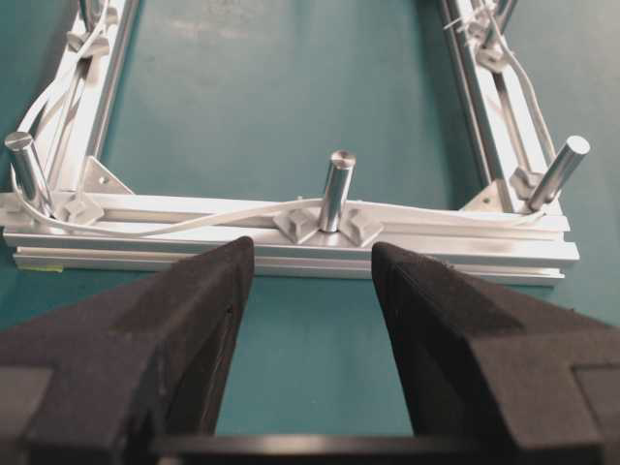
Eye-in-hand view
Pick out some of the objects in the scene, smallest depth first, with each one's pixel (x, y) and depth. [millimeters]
silver metal peg: [20, 145]; 278 mm
silver metal peg: [342, 163]; 294 mm
silver metal peg: [574, 149]; 318 mm
white cable: [456, 217]; 347 mm
aluminum profile frame: [504, 137]; 398 mm
white cable: [543, 135]; 427 mm

